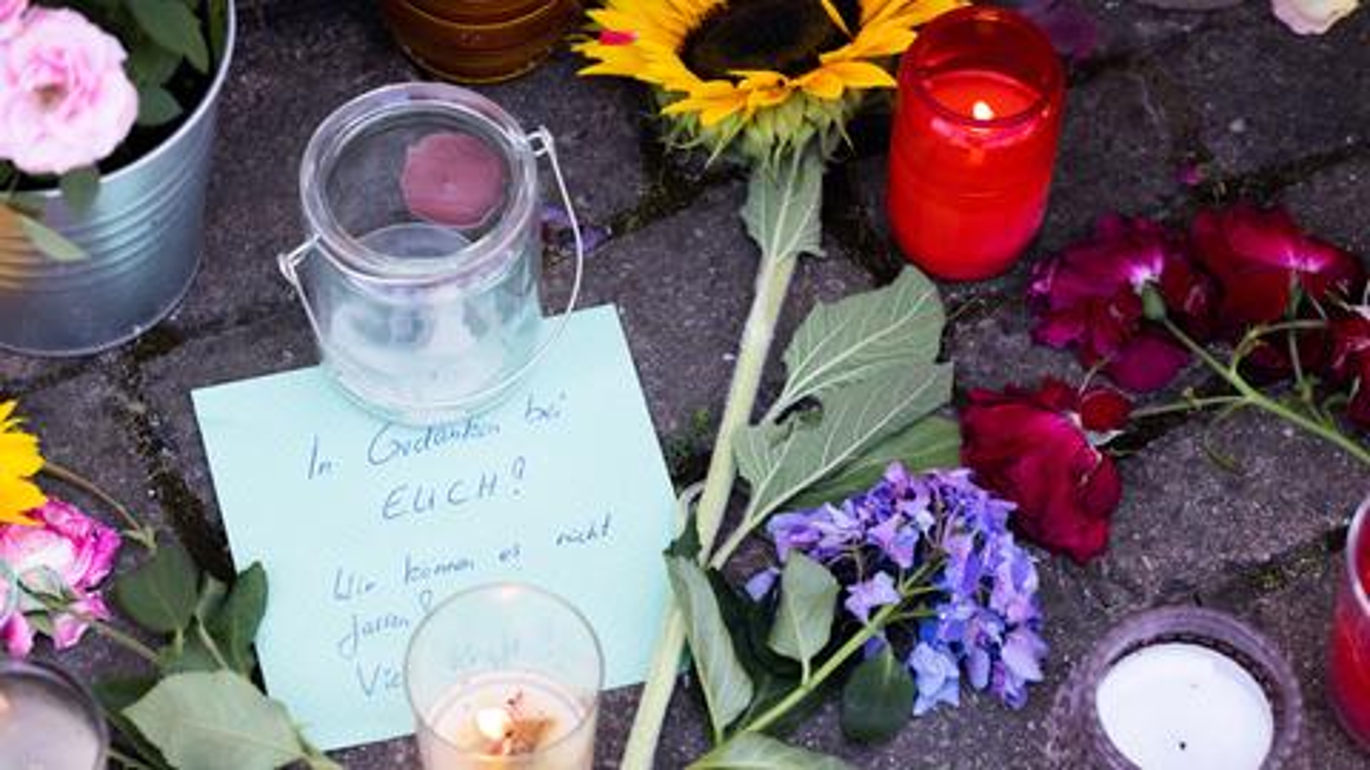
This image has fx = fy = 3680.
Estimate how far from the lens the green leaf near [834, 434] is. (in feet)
4.1
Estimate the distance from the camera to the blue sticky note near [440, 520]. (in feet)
4.2
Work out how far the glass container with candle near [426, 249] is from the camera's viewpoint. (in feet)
4.3
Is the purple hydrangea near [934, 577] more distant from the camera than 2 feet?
yes
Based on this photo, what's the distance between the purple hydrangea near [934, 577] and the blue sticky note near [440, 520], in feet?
0.6
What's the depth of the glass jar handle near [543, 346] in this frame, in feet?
4.3
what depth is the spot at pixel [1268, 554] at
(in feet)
4.2
